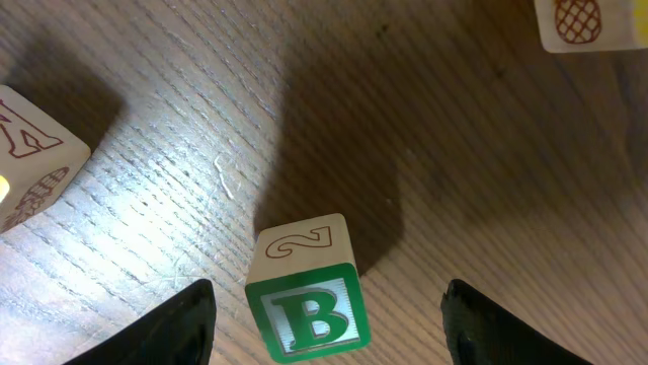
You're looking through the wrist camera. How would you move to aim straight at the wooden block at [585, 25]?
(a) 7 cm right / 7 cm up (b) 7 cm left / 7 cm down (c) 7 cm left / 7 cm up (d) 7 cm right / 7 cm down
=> (a)
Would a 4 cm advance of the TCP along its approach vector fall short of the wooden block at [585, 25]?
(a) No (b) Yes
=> (a)
